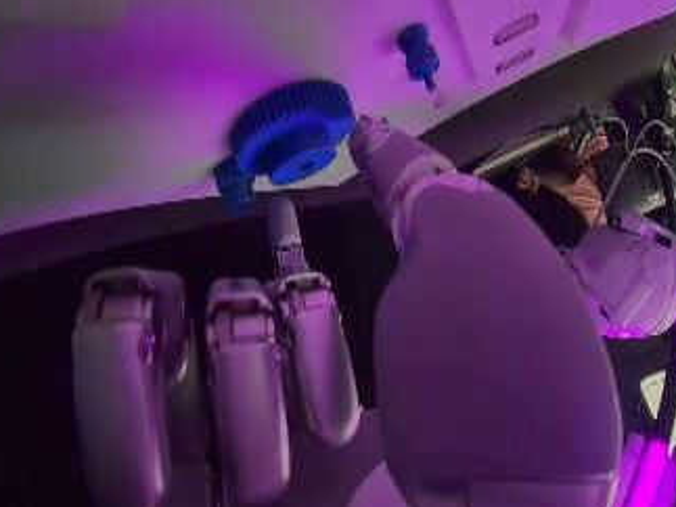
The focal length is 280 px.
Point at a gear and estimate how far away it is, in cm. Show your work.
Position in the image: (294, 128)
Endpoints: (235, 161), (351, 103)
Size in pixels = √((351 − 235)² + (161 − 103)²) = 130 px
Real size ≈ 5.6 cm
Depth = focal length × real size ÷ size in pixels = 280 × 5.6 ÷ 130 = 12.1 cm
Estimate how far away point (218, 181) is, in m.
0.137
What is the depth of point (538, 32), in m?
0.112
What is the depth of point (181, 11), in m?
0.050
